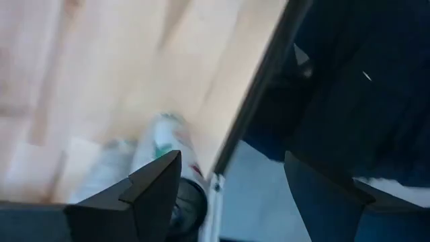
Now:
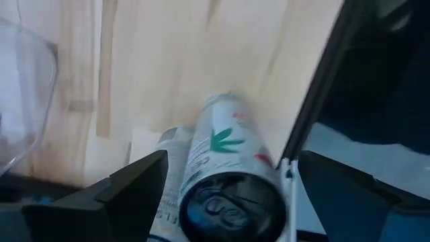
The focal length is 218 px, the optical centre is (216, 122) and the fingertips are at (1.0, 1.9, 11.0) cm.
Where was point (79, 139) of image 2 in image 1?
[6, 145]
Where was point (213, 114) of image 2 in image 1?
[157, 131]
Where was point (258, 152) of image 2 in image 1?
[192, 163]
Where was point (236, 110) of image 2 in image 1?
[176, 129]
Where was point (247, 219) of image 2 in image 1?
[178, 210]
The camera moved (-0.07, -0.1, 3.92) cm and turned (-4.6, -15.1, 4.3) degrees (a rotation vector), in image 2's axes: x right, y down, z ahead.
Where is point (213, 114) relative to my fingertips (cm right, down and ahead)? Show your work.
Same point in image 1: (157, 131)
Lens distortion: small
With the camera's turn undone = (157, 131) rotated by (4.6, 15.1, -4.3) degrees = (216, 116)
Shift in x = 216 - 213 = 3 px, too small to triangulate
Depth by eye ~ 17.2 cm
Right of the camera = (x - centre x) * depth / focal length = (213 - 216) * 17.2 / 218 = -0.2 cm
Down from the camera = (y - centre y) * depth / focal length = (114 - 122) * 17.2 / 218 = -0.6 cm
Offset = (right, down, depth) - fingertips = (-0.2, -0.6, 17.2) - (1.0, 1.9, 11.0) = (-1.2, -2.5, 6.2) cm
Between the fingers? no
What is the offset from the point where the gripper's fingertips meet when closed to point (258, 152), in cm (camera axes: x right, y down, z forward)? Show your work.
Same point in image 1: (192, 163)
Lens distortion: small
With the camera's turn undone = (192, 163) rotated by (4.6, 15.1, -4.3) degrees = (252, 145)
Shift in y = 145 - 152 = -7 px, too small to triangulate
Depth by eye ~ 12.1 cm
Right of the camera = (x - centre x) * depth / focal length = (258 - 216) * 12.1 / 218 = 2.3 cm
Down from the camera = (y - centre y) * depth / focal length = (152 - 122) * 12.1 / 218 = 1.7 cm
Offset = (right, down, depth) - fingertips = (2.3, 1.7, 12.1) - (1.0, 1.9, 11.0) = (1.3, -0.2, 1.1) cm
Between the fingers? maybe
